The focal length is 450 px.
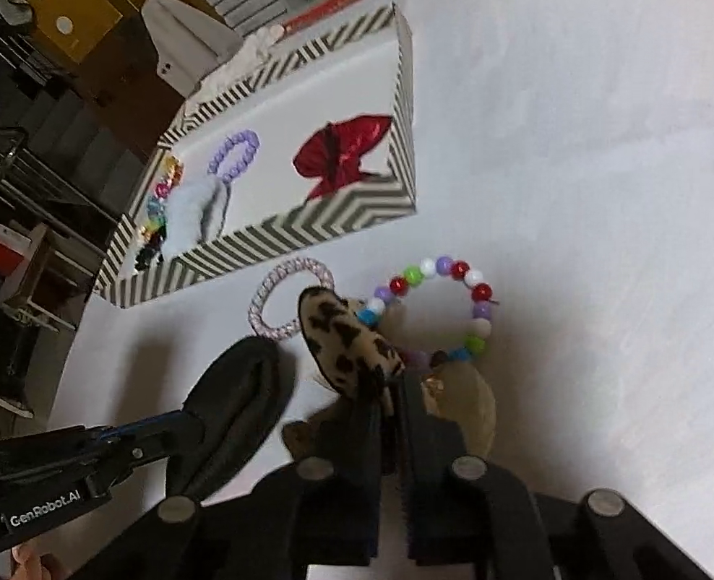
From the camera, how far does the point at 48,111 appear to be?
266.8cm

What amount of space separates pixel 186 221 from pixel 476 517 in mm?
319

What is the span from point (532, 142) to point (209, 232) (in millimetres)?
253

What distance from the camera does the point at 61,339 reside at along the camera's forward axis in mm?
2493

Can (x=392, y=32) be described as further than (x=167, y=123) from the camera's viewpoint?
No

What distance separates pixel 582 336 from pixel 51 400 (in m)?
2.934

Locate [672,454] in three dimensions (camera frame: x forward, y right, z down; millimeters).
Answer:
(128, 118, 64)

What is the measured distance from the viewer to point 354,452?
9.1 cm

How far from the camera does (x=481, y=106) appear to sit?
26.7 cm

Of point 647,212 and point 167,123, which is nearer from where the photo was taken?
point 647,212

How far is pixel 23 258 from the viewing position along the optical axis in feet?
7.269

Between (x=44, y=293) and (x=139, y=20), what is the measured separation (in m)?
2.599

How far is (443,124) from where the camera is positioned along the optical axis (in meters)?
0.278

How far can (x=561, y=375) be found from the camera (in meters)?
0.168

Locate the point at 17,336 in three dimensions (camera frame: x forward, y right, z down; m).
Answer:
(2.728, -2.685, 0.407)

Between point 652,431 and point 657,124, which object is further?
point 657,124

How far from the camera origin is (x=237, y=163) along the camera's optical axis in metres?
0.391
